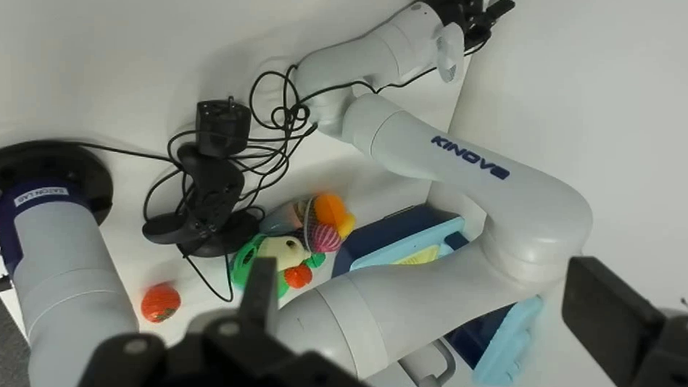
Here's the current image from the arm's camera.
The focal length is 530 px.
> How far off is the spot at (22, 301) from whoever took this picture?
18.6 in
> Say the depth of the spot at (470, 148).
23.0 in
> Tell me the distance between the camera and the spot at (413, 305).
20.2 in
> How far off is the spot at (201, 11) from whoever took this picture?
22.8 in
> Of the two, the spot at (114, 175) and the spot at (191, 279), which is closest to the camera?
the spot at (114, 175)
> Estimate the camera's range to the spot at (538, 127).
35.4 in
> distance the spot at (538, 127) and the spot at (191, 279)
24.8 in
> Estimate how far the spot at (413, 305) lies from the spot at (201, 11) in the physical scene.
15.2 in
